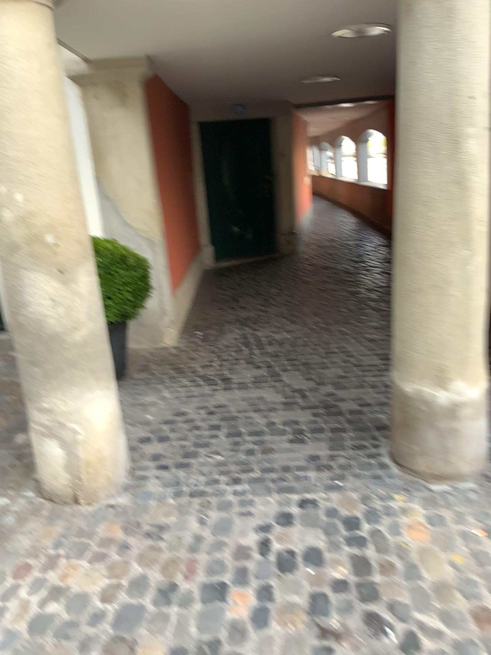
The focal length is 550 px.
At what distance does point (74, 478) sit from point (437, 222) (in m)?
1.92

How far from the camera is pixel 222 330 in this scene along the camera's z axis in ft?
15.6

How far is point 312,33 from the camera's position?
352 cm

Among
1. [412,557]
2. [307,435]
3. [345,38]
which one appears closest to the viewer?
[412,557]

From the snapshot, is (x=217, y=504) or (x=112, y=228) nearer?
(x=217, y=504)

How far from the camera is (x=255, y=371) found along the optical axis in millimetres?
3828

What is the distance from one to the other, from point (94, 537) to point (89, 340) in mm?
824

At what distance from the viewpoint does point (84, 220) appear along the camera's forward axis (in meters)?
2.33

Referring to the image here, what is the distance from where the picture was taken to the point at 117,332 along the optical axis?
366 cm

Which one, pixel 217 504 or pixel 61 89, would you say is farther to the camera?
pixel 217 504

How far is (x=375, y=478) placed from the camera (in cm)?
250

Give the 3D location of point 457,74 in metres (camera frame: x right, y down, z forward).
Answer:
(0.78, -0.92, 2.00)

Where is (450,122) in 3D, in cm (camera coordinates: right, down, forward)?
(77, -76, 205)

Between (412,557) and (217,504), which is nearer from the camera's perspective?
(412,557)

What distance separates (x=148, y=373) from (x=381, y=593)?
2410mm

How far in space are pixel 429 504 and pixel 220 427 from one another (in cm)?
122

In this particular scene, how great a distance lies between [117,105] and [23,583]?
3.22 metres

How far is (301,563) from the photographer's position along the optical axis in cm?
204

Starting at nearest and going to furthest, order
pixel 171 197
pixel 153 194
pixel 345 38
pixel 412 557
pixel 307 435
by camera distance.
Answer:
1. pixel 412 557
2. pixel 307 435
3. pixel 345 38
4. pixel 153 194
5. pixel 171 197

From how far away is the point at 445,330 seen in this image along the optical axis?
2277 mm

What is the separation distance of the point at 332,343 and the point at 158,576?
8.44 ft

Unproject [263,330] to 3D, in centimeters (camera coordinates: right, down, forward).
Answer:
(14, 4, 466)

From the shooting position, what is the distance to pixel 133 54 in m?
3.57
